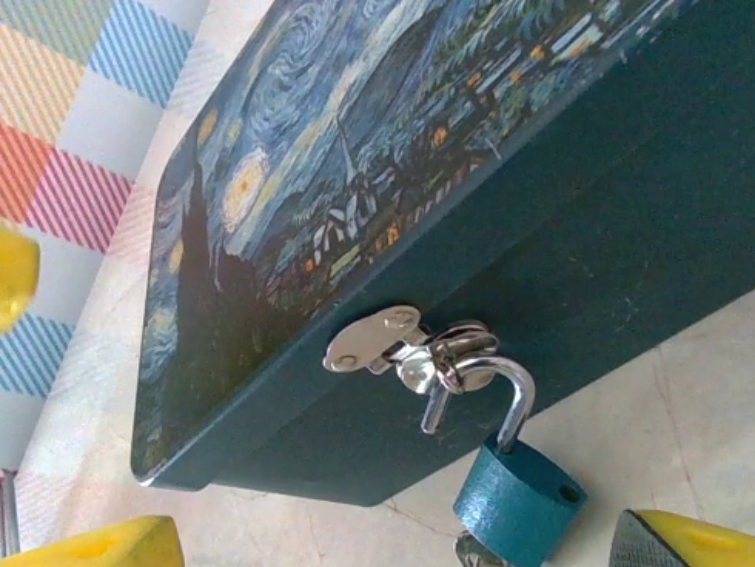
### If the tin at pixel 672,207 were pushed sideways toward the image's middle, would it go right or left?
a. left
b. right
a. left

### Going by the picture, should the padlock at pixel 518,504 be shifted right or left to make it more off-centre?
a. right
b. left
a. right

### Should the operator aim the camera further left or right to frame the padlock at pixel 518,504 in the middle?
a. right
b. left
a. right

